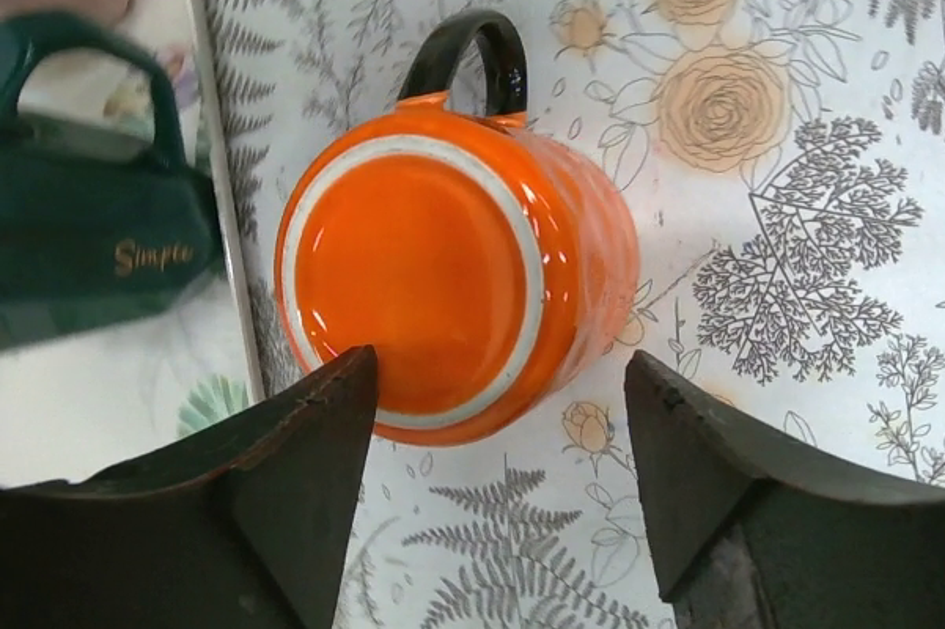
Input: Counting everything to the gripper's right as seen by the camera, is the dark green mug seen at (110, 230) one of the things counted?
Output: no
Input: Would sliding the orange mug seen at (448, 239) a little leftward in the image bring it nearer to the dark green mug seen at (110, 230)?
Output: yes
